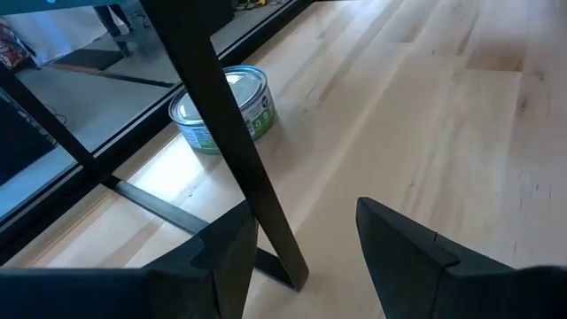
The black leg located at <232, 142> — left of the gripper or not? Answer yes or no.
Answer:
yes
